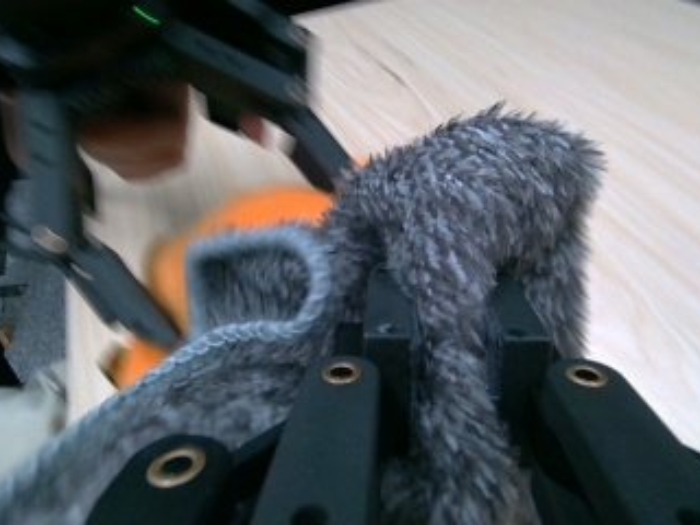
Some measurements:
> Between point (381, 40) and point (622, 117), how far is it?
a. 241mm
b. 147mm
a
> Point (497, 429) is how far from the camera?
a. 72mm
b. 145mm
a
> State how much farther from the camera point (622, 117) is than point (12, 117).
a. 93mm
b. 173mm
b
